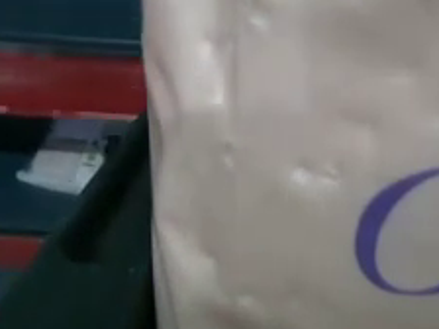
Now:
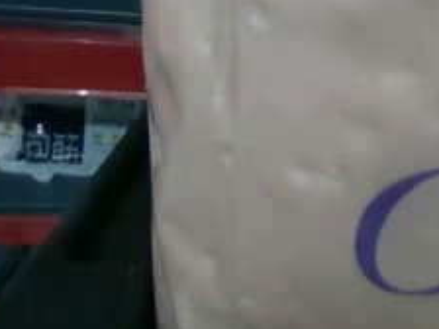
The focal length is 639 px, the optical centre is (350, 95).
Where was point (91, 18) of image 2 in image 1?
hidden
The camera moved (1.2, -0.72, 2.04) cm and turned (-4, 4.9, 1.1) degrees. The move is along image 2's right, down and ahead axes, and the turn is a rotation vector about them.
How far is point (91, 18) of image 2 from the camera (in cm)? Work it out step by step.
In image 1: hidden, so can't triangulate
Estimated depth ≈ 30.9 cm
